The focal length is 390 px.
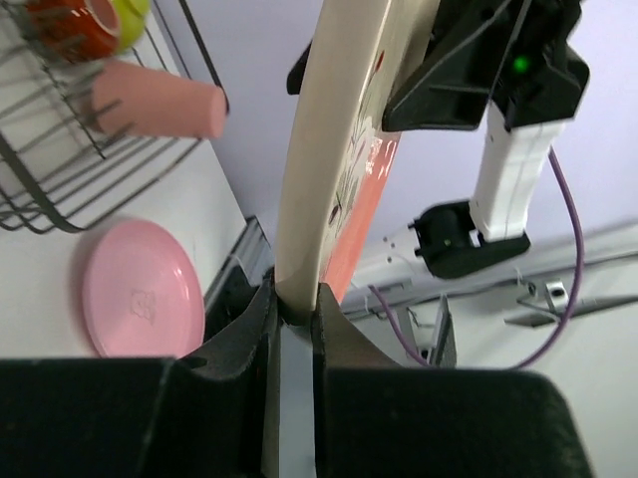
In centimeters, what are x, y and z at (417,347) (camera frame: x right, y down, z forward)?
(26.1, 27.6, 101.9)

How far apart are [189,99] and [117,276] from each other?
0.706 feet

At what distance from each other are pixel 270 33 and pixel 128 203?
0.429m

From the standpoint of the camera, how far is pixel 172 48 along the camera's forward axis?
72.4cm

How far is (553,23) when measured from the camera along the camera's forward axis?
0.987 feet

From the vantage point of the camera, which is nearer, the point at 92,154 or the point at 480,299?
the point at 92,154

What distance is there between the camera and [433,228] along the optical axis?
535mm

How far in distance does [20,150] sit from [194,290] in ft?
0.874

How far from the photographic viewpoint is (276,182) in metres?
0.863

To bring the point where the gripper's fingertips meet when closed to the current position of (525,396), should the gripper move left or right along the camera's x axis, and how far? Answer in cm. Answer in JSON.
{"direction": "right", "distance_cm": 2.3}

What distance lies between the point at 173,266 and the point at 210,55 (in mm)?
437

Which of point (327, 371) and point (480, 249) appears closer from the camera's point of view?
point (327, 371)

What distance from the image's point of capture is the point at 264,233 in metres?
0.934

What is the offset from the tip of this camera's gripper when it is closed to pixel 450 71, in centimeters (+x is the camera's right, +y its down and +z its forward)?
(8.0, -11.3, 6.7)

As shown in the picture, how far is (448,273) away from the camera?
0.533 m

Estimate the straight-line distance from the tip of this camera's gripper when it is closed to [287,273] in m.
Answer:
0.034

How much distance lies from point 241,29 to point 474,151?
0.513 metres

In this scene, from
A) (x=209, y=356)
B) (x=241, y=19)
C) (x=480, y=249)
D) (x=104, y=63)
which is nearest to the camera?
(x=209, y=356)

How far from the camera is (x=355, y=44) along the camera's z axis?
8.6 centimetres

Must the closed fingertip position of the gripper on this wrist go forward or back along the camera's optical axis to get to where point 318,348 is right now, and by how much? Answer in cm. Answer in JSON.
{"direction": "back", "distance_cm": 6.3}

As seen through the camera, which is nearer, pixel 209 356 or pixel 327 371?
pixel 327 371

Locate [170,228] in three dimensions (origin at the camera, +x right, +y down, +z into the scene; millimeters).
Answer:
(-215, -19, 571)

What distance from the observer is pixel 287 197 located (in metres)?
0.104

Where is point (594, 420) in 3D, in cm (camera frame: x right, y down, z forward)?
(85.3, 55.2, 118.7)

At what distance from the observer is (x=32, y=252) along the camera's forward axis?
0.351 metres

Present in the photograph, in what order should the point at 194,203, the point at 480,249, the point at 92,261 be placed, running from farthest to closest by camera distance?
the point at 194,203, the point at 480,249, the point at 92,261

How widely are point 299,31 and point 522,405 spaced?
78.6 cm
